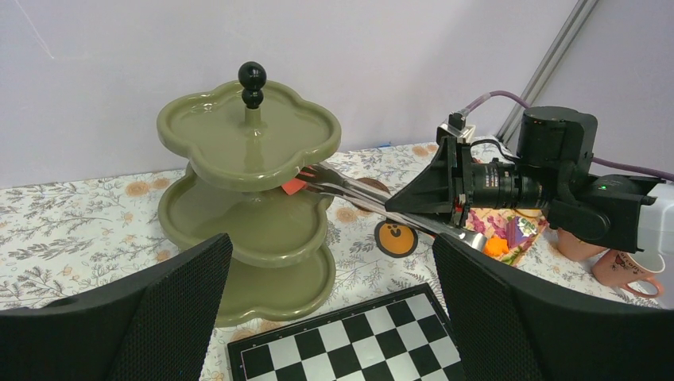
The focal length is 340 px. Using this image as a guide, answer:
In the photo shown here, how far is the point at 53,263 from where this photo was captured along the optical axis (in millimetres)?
501

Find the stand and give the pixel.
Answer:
(238, 239)

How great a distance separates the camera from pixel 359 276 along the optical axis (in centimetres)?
56.5

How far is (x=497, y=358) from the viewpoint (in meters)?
0.09

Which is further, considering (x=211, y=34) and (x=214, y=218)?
(x=211, y=34)

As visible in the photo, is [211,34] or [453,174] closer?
[453,174]

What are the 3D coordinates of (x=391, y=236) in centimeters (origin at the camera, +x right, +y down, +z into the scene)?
(9.7, 7.9, 63.2)

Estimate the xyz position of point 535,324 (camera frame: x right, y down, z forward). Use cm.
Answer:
(4.4, 2.9, 7.5)

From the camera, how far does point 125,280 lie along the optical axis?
0.09 meters

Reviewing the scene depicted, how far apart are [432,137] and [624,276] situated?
47.8cm

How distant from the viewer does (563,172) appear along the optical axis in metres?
0.36

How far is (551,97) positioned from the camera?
0.82 m

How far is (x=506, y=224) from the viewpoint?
686 millimetres

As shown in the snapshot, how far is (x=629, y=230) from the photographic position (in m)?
0.32

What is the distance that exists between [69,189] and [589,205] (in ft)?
2.54

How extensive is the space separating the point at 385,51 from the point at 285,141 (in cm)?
35.7

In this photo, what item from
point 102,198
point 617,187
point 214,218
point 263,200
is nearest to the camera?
point 617,187

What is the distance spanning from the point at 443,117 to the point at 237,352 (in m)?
0.67
